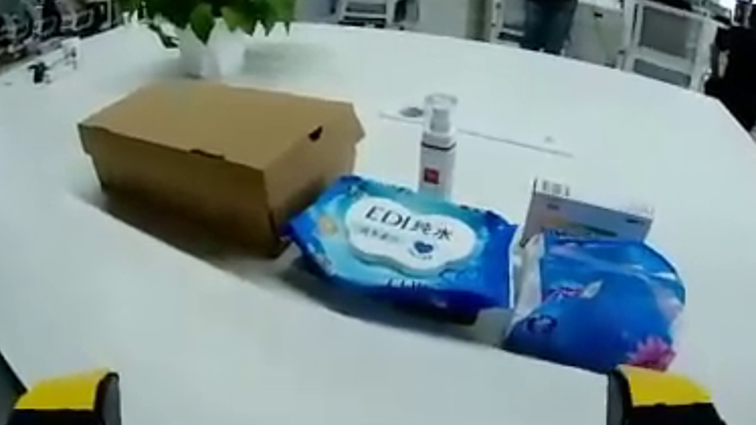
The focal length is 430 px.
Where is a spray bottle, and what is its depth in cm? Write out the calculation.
Position in the image: (437, 148)
Opposite edges: (434, 192), (441, 93)
Span in pixels = sqrt((441 - 434)**2 + (192 - 93)**2) = 99 px
True span ~ 9.1 cm
Depth = focal length * true span / span in pixels = 430 * 9.1 / 99 = 39.5 cm
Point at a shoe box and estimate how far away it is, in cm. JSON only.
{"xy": [217, 154], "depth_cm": 34.3}
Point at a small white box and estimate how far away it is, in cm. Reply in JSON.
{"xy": [587, 211], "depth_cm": 33.3}
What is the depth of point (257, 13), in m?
0.78
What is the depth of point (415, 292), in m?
0.30
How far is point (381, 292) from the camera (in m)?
0.31
